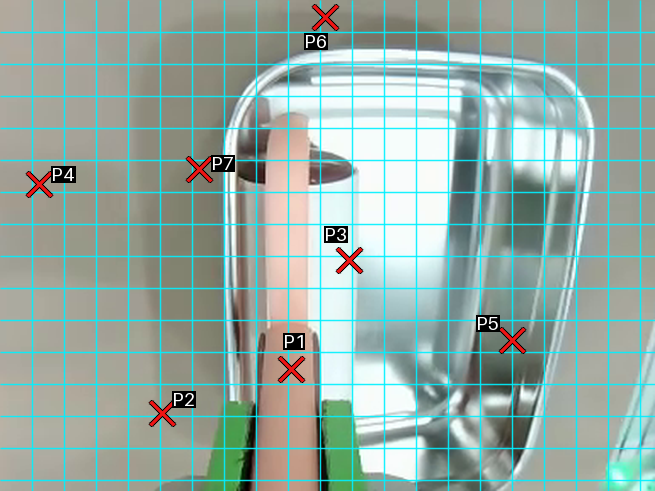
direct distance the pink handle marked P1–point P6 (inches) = 5
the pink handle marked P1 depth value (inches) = 6
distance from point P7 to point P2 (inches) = 4
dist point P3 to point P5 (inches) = 4
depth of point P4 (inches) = 8
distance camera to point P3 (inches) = 8
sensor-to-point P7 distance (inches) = 9
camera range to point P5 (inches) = 10
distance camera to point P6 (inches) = 9
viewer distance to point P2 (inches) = 10
